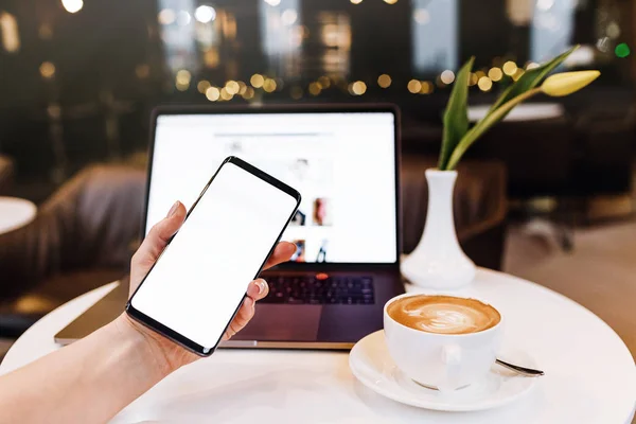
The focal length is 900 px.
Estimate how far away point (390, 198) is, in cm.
105.9
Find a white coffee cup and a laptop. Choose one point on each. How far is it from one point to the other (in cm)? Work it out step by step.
White coffee cup: at (441, 353), depth ~ 75.8 cm
Laptop: at (319, 227), depth ~ 106.2 cm
Gap in the image plane ~ 14.3 cm
Depth gap = 106.2 - 75.8 = 30.4 cm
Straight-line distance = sqrt(gap in the image plane**2 + depth gap**2) = sqrt(14.3**2 + 30.4**2) = 33.6 cm
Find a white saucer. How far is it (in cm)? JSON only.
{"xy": [419, 395], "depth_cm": 78.1}
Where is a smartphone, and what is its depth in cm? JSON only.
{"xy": [215, 255], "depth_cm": 82.0}
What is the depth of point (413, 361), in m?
0.77
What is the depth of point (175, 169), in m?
1.08
